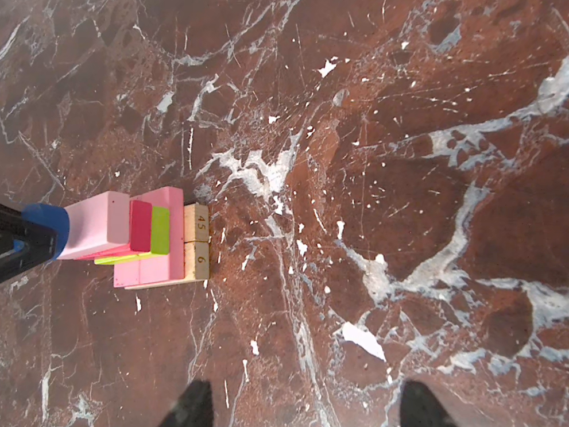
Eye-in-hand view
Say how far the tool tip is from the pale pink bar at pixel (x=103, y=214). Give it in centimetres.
About 18.0 cm.
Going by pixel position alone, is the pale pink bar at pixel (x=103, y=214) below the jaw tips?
No.
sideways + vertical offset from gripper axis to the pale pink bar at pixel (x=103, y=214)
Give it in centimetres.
11.4 cm to the left, 3.4 cm down.
